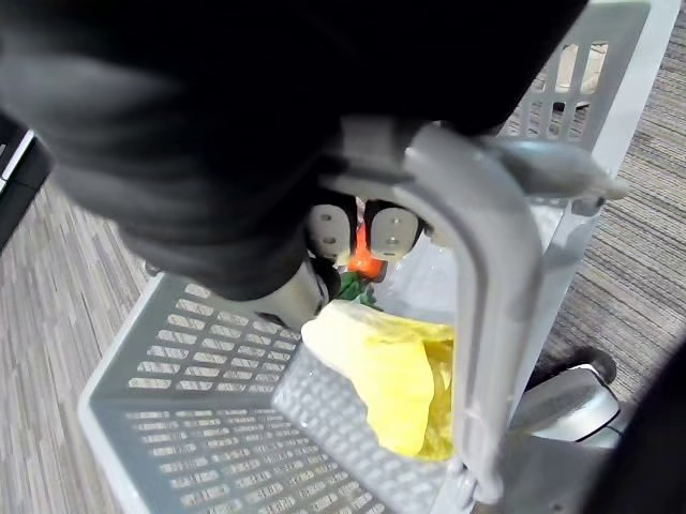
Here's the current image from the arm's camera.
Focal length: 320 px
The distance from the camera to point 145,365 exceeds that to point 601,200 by 18.4 cm.
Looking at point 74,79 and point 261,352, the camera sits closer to point 74,79.
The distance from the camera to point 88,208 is 5.8 cm.
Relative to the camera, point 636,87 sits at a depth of 14.0 cm.
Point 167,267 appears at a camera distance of 7.0 cm.
